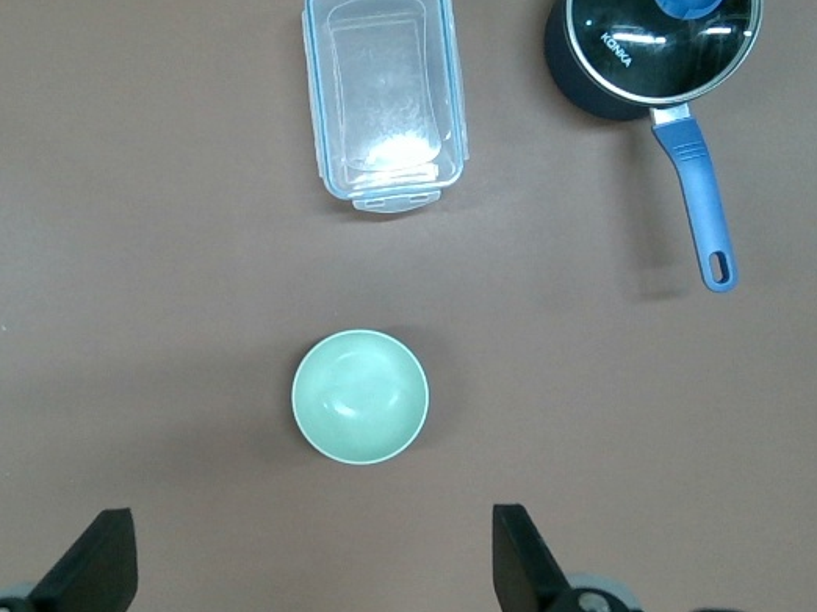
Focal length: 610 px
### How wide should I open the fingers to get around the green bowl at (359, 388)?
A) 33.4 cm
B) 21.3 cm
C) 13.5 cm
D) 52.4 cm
C

